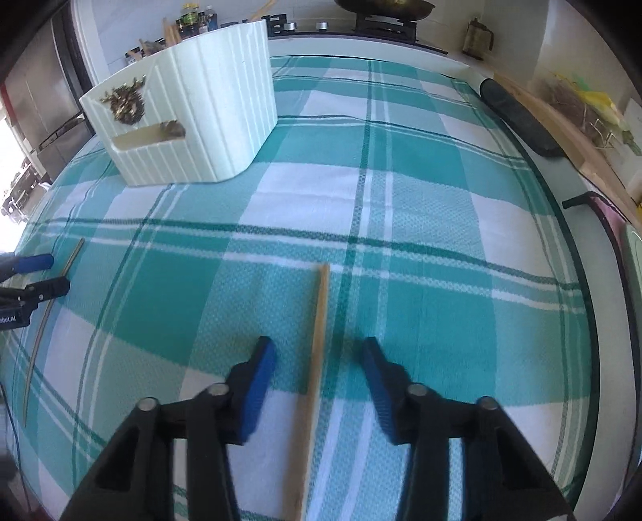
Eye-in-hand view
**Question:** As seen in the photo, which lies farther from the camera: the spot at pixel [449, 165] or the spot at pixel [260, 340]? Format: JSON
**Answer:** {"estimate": "spot at pixel [449, 165]"}

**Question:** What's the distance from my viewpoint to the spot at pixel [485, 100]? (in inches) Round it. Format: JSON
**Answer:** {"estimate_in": 11}

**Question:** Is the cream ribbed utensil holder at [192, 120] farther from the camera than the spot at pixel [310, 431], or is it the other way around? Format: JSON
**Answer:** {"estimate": "cream ribbed utensil holder at [192, 120]"}

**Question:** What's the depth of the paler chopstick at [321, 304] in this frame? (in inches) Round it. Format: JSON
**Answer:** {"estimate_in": 5}

